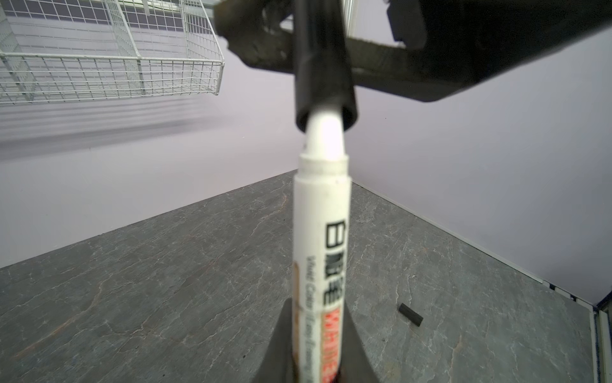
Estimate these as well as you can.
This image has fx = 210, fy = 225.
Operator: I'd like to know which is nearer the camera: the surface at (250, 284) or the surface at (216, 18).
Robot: The surface at (216, 18)
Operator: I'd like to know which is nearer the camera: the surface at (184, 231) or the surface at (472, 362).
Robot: The surface at (472, 362)
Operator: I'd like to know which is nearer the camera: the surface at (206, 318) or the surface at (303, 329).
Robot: The surface at (303, 329)
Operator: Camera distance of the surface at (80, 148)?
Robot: 382 millimeters
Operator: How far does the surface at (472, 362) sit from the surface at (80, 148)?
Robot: 697 millimeters
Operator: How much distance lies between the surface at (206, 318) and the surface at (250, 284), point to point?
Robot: 77 millimeters
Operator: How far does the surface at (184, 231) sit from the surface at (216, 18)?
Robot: 482 millimeters
